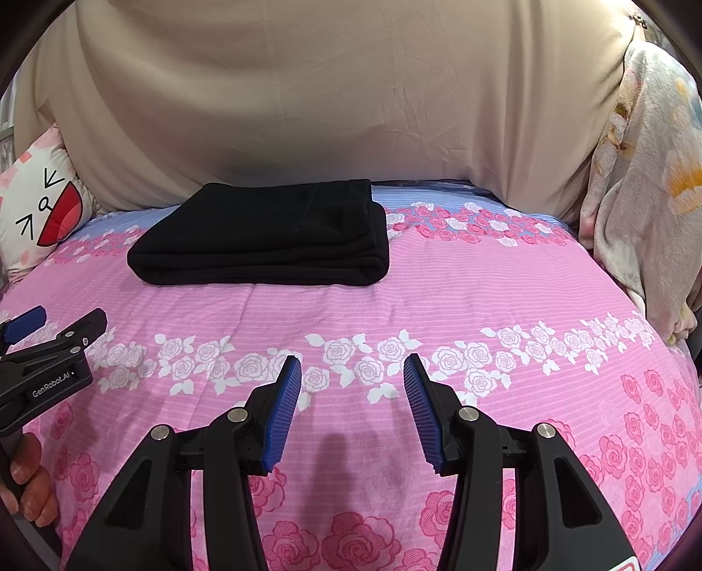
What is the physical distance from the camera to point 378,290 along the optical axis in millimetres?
255

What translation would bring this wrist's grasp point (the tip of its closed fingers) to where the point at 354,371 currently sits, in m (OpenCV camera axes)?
(0.001, 0.015, 0.051)

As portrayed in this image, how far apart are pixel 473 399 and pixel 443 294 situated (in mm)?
116

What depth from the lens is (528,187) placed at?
16.59 inches

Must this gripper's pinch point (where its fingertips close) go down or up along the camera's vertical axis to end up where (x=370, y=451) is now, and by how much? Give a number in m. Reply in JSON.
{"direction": "down", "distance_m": 0.052}

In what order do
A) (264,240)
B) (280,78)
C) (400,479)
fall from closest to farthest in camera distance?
(400,479) < (264,240) < (280,78)

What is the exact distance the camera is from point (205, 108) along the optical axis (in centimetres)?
30.1

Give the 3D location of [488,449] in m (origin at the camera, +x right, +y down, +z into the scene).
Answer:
(0.038, 0.043, 0.059)

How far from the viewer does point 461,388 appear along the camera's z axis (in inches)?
6.59

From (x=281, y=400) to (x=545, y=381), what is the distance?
19.7cm

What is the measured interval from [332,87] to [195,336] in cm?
36.7

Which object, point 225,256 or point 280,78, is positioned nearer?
point 225,256

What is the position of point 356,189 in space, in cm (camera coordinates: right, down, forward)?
(0.7, -13.5, 32.6)

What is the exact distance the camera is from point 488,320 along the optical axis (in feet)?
0.727

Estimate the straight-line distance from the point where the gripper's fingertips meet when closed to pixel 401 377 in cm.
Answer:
6.2

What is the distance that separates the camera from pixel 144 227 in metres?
0.414

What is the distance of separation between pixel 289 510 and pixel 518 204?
23.10 inches

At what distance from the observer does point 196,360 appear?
181 mm

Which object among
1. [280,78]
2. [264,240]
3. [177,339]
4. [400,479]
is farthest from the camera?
[280,78]

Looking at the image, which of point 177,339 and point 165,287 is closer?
point 177,339

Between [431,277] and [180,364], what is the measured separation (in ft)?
0.820

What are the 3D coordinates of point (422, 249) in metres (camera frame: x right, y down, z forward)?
(0.089, -0.057, 0.326)

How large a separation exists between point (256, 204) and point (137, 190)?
408mm

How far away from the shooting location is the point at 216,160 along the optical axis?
0.394 meters

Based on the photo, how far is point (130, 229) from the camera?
1.361 feet

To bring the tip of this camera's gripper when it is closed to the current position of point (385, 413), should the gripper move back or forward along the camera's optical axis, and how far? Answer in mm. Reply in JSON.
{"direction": "forward", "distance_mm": 25}
